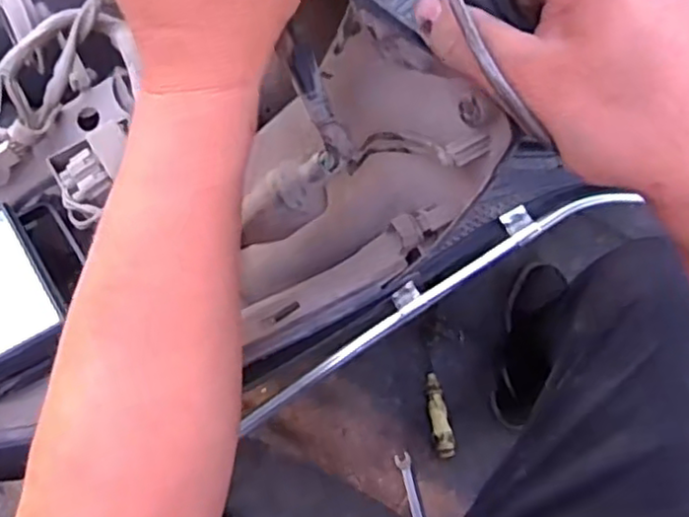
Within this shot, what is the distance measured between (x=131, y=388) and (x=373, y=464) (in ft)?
2.75

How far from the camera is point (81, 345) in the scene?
0.950ft

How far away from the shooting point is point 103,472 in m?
0.28

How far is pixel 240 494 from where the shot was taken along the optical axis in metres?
1.02

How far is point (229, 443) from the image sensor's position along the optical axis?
1.090ft

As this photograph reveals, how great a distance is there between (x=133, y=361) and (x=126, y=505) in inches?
2.40

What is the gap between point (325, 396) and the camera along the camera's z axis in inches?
42.99

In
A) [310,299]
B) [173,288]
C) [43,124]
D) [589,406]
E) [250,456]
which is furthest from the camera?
[250,456]

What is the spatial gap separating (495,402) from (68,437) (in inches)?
35.67

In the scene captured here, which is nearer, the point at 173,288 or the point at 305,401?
the point at 173,288

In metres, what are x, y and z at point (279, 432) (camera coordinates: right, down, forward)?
(-0.105, 0.276, 1.073)

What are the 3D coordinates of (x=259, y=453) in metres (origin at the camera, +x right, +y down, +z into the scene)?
(-0.132, 0.298, 1.034)

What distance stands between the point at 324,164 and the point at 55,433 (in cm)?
17.9

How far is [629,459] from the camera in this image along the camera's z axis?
1.966ft

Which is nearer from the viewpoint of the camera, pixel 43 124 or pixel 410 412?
pixel 43 124

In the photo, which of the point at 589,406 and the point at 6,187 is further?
the point at 589,406

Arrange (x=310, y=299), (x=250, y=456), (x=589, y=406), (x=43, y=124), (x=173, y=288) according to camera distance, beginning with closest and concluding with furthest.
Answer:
(x=173, y=288), (x=310, y=299), (x=43, y=124), (x=589, y=406), (x=250, y=456)

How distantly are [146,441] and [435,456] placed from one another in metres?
0.86

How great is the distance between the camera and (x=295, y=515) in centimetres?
101.7

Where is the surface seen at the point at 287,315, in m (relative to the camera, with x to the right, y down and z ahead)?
(-0.035, 0.034, 0.406)

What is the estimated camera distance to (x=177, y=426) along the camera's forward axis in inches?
11.53

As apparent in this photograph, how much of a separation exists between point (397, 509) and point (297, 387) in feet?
1.26

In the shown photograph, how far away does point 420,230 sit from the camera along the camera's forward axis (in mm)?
371
